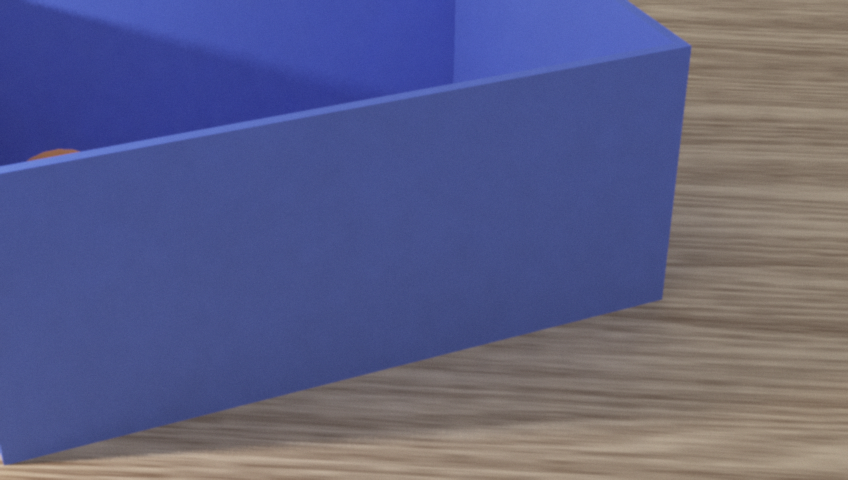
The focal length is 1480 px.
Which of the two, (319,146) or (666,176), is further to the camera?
(666,176)

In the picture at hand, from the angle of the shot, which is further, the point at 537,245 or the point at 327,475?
the point at 537,245

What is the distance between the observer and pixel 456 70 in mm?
1119

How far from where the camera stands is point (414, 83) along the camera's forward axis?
111.5cm

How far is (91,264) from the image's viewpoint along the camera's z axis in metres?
0.736

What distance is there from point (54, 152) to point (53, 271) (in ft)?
0.648

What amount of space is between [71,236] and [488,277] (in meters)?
0.244

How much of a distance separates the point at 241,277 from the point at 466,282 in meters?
0.136

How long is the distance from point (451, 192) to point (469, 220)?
23 millimetres

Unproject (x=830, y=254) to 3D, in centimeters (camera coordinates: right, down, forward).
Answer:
(26.3, 0.9, 96.1)

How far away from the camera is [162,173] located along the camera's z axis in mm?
728

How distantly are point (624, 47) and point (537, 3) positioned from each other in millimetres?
111

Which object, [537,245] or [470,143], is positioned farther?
[537,245]

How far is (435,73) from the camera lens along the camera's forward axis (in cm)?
111.8

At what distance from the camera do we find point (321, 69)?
1.076 m

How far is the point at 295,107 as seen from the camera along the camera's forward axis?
1083 mm

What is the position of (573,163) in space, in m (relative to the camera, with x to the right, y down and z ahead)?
(0.084, -0.043, 0.831)

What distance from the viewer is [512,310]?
867 millimetres

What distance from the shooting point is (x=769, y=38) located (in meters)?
1.251

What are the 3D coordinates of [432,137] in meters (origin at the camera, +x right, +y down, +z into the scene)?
(0.004, -0.054, 0.783)

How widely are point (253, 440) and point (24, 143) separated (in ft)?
1.084
